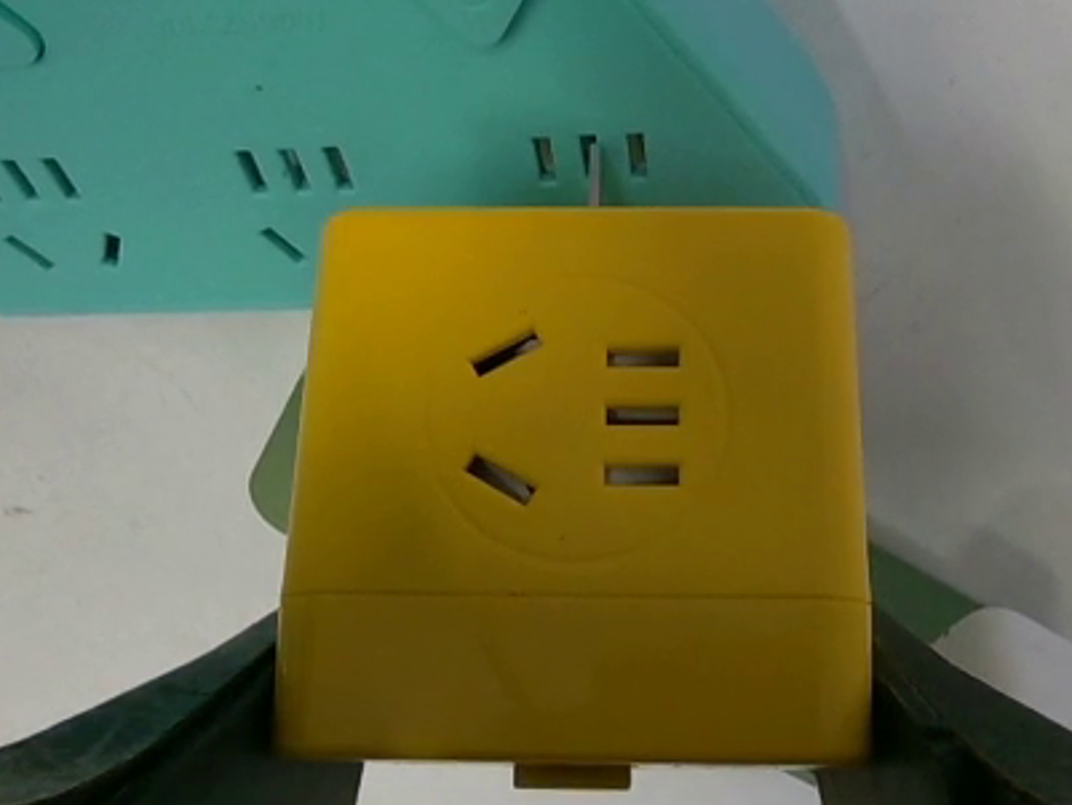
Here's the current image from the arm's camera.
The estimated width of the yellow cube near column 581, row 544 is 5.6 cm.
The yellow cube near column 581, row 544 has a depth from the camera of 10.2 cm.
